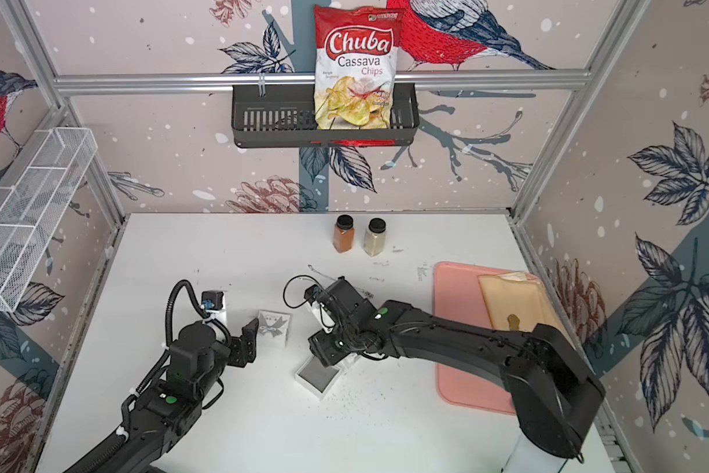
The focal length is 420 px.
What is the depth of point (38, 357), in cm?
91.2
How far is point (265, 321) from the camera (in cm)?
96.2
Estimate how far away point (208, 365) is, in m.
0.650
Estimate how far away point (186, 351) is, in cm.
61.5
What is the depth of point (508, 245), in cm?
116.1
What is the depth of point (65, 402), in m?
0.891
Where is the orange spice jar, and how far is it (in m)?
(344, 233), 1.080 m
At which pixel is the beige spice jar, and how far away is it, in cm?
(375, 236), 107.4 cm
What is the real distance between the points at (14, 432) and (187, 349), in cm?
50.0
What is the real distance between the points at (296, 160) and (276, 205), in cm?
17.0
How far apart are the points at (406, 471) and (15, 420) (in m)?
0.772
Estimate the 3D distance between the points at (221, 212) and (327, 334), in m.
0.610
